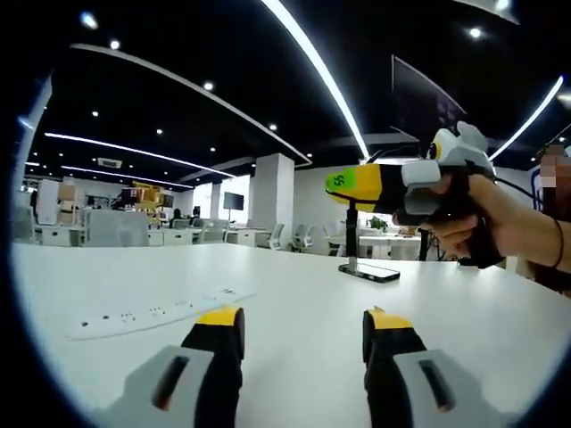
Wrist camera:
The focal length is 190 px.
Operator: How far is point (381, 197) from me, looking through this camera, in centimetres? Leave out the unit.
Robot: 14.9
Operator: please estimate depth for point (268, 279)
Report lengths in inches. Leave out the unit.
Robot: 14.7
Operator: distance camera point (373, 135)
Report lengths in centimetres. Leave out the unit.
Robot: 347.6
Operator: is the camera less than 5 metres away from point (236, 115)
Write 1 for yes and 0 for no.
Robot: 1
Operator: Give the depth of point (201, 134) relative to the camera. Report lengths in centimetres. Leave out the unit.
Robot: 355.2
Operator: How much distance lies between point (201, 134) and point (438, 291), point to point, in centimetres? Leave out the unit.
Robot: 465.7
